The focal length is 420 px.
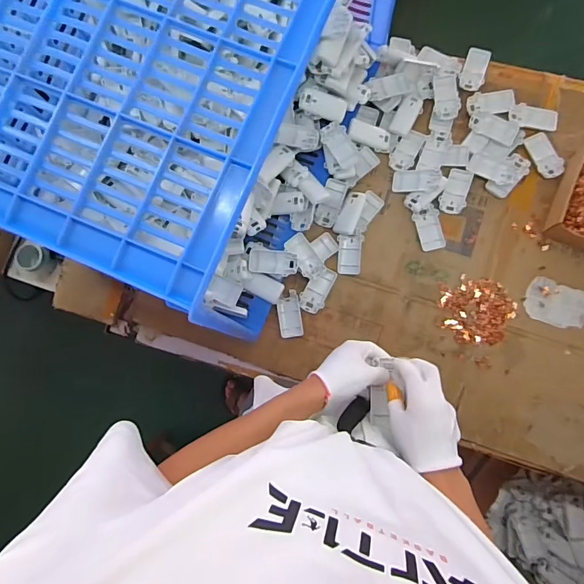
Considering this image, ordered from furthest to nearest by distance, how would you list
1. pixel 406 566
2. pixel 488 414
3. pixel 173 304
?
pixel 488 414, pixel 173 304, pixel 406 566

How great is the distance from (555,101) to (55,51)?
34.58 inches

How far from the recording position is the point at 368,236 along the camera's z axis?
32.51 inches

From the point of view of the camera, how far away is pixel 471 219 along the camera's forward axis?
822 millimetres

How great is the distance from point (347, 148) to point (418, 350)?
41.1cm

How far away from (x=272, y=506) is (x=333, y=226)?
0.61 meters

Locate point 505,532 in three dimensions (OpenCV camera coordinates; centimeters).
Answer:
(47.8, 53.9, 93.7)

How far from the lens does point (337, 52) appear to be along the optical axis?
2.412 feet

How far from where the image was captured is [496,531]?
934mm

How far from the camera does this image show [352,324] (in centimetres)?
81.6

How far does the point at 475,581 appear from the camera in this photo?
0.988ft

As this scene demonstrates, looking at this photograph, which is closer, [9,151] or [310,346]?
[9,151]

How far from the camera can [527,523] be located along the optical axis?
912 millimetres

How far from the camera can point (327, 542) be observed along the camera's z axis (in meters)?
0.28

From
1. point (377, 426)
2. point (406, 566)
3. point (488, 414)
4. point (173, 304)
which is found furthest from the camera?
point (488, 414)

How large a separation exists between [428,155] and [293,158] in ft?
0.90

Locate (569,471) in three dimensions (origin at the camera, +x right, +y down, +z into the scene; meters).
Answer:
(0.496, 0.321, 0.747)

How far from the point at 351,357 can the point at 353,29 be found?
1.910 ft

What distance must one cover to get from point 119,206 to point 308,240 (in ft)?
1.44

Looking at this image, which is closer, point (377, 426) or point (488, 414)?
point (377, 426)

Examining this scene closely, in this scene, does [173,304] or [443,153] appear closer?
[173,304]

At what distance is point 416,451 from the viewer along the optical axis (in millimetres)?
486

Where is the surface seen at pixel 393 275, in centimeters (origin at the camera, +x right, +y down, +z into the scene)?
(20.0, -3.2, 82.0)
